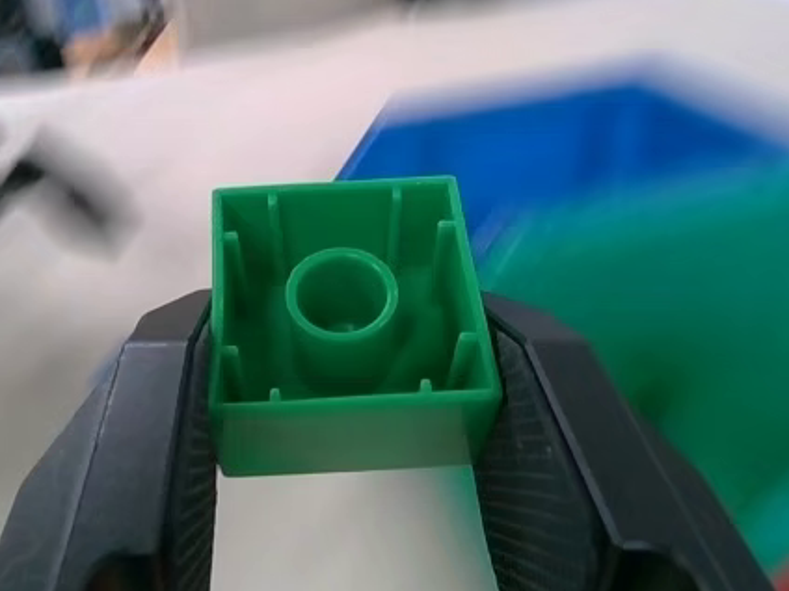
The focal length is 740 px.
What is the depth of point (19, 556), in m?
0.06
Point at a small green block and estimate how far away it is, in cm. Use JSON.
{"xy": [347, 352], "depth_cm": 8.8}
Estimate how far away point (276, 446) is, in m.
0.09
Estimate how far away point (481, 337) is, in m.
0.08
